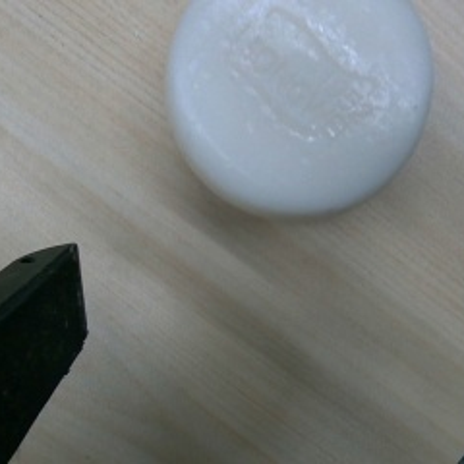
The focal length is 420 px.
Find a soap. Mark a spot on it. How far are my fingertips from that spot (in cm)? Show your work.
Where the fingertips would meet: at (278, 256), depth: about 11.2 cm
Soap: at (300, 101), depth: about 9.6 cm
Forward = object depth - fingertip depth = 9.6 - 11.2 = -1.6 cm
Right of the fingertips: about 0.4 cm
Down from the fingertips: about -3.6 cm
Total distance = sqrt(forward^2 + right^2 + down^2) = sqrt((-1.6)^2 + 0.4^2 + (-3.6)^2) = 4.0 cm
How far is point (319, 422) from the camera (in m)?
0.144
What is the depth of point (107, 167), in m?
0.133
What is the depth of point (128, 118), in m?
0.131
